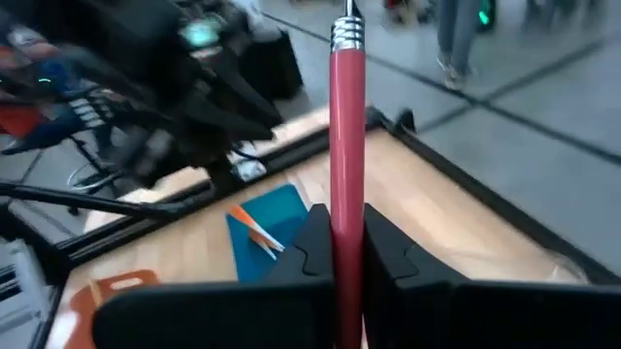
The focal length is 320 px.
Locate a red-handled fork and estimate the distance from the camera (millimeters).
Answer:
(348,145), 82 millimeters

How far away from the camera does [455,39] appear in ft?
7.496

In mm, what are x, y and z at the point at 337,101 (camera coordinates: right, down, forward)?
(8, -20, 83)

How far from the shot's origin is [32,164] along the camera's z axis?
10.275ft

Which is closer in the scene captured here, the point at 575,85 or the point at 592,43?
the point at 575,85

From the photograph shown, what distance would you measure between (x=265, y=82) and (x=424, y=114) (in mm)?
1461

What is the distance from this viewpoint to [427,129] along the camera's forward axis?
6.726 ft

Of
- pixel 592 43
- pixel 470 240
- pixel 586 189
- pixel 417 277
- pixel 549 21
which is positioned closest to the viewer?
pixel 417 277

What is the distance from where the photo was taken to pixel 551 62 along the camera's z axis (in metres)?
2.263

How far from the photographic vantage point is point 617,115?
167.6 centimetres

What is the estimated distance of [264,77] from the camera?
2869 mm

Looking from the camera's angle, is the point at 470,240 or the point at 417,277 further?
the point at 470,240

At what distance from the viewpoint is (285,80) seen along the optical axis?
292.7 cm

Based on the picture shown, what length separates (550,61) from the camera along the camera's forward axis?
2.267 meters

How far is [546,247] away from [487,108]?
76.43 inches

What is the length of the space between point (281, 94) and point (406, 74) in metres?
1.142

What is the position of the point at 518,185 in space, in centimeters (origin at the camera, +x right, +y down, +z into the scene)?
(101.2, 4.8, 149.8)

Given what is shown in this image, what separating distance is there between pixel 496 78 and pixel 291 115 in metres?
1.601
